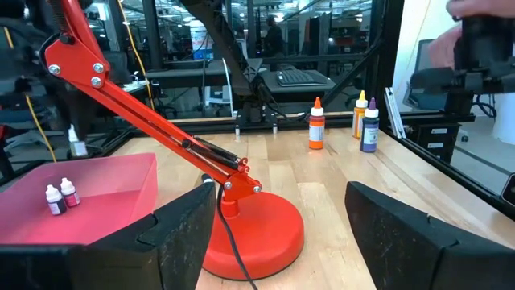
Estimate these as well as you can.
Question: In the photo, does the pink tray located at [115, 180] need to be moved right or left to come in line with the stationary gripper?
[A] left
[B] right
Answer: B

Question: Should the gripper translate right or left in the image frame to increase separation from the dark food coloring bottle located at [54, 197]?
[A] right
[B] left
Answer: A

